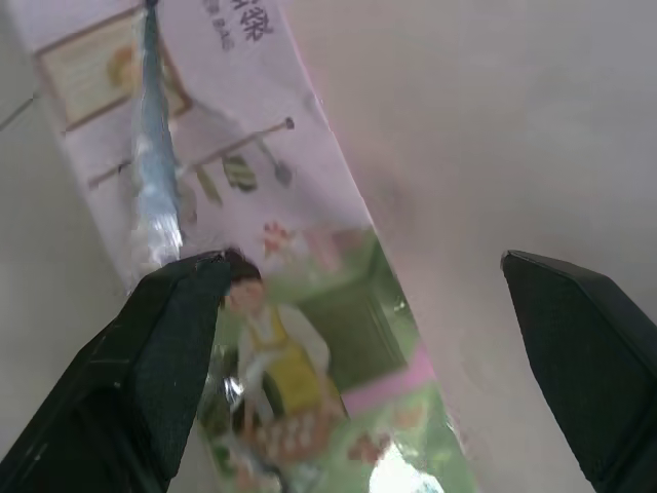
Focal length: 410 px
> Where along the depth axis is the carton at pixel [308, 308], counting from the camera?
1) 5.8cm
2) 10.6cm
2) 10.6cm
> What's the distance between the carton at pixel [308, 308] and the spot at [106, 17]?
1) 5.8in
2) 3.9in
2) 3.9in
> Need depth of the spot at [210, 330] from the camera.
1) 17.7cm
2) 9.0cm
2) 9.0cm
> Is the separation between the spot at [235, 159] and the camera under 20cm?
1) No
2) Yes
2) Yes
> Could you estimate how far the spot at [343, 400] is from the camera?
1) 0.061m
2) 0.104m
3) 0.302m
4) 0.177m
2) 0.104m
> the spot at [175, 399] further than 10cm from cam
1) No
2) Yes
1) No
